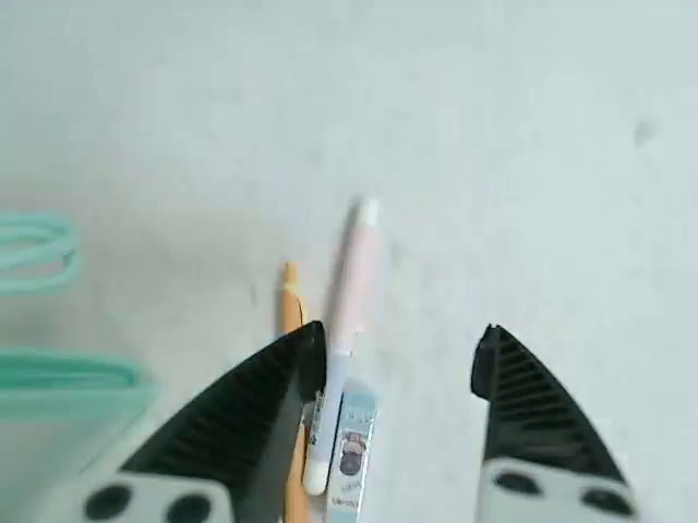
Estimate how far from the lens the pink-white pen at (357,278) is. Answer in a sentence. Its depth is about 9.7 inches.
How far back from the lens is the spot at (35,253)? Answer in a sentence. The spot at (35,253) sits about 9.4 inches away.
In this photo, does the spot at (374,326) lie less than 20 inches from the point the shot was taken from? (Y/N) Y
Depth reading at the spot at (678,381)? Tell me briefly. Around 9.7 inches.
